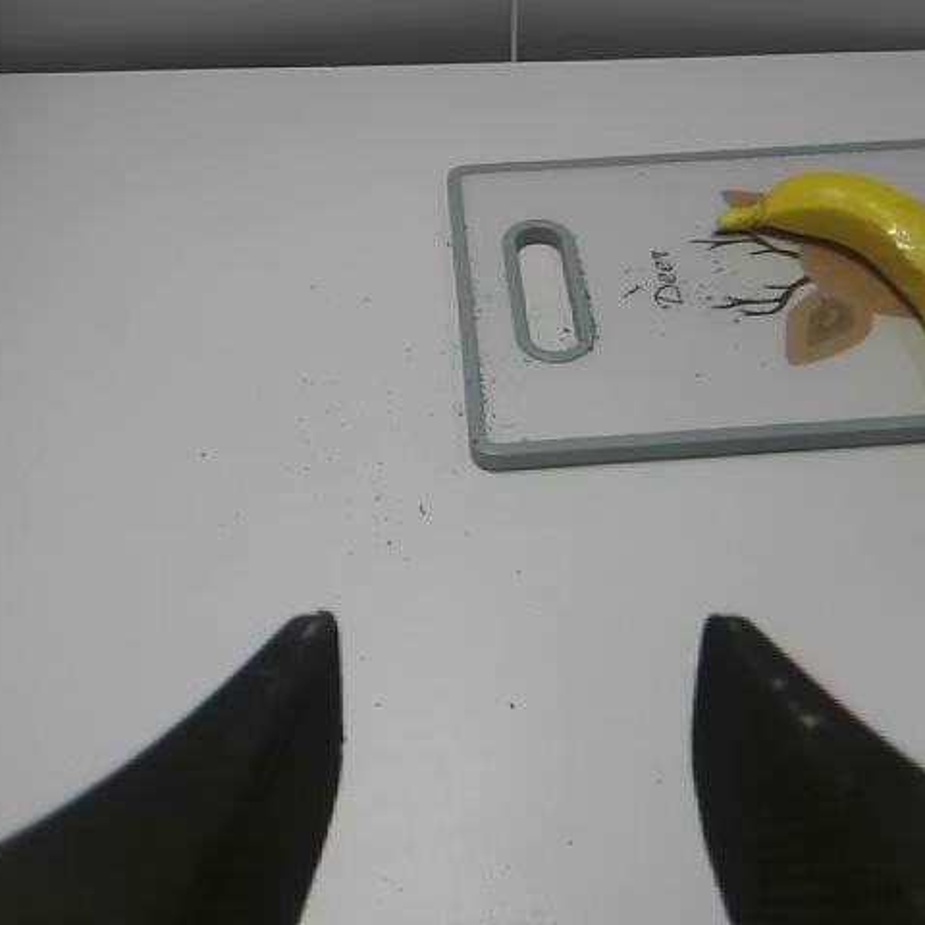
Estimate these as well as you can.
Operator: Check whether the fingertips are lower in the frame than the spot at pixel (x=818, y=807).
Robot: No.
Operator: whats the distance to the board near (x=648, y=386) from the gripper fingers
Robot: Around 0.347 metres.
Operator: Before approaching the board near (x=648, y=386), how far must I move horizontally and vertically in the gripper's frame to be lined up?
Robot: 0.067 metres right, then 0.065 metres down.
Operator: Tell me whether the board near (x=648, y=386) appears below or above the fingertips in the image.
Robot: Above.
